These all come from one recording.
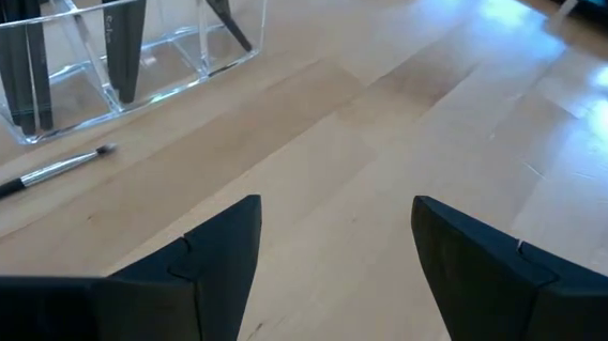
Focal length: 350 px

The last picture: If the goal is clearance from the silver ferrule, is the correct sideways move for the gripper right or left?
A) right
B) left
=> A
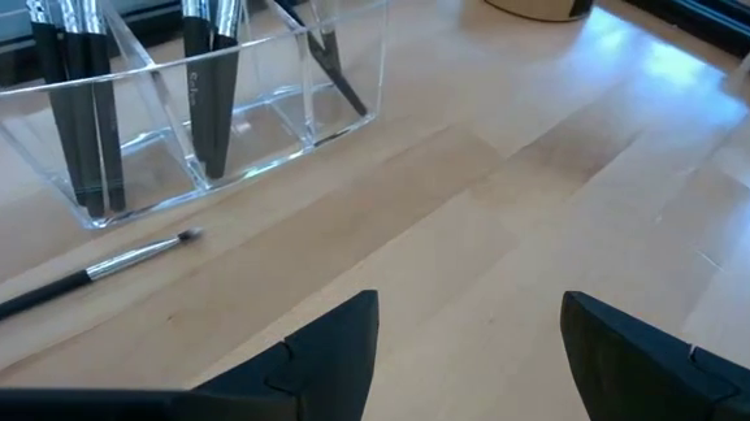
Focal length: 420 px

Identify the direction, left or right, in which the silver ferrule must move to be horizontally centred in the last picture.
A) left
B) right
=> B
